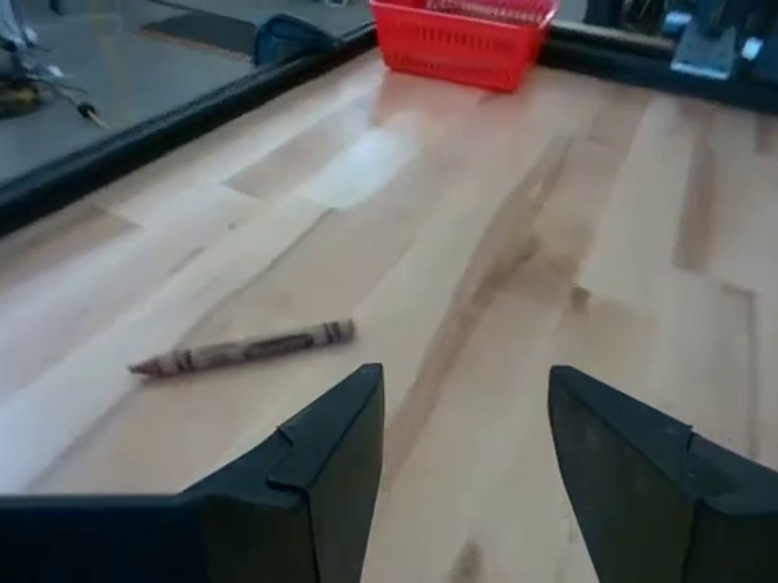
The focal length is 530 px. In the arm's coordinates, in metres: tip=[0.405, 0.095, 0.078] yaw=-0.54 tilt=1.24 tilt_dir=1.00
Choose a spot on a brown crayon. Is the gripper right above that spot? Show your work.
Brown crayon: pixel (248, 347)
Where the gripper would land: (435, 568)
Gap right in the image ≈ -0.078 m
Gap up in the image ≈ 0.085 m
Image right, in the arm's axes = (cos(yaw), sin(yaw)) = (cos(-0.54), sin(-0.54)) = (0.858, -0.514)
Image up, in the arm's axes = (-sin(yaw), cos(yaw)) = (0.514, 0.858)
Move = gap right × image right + gap up × image up = -0.078 × (0.858, -0.514) + 0.085 × (0.514, 0.858) = (-0.023, 0.113) m
Goal = tip + move = (0.405, 0.095) + (-0.023, 0.113) = (0.382, 0.208) m
Distance to move = √((-0.023)² + 0.113²) = 0.115 m
Lined up (within 0.02 m)? 0.115 ≥ 0.02, so no
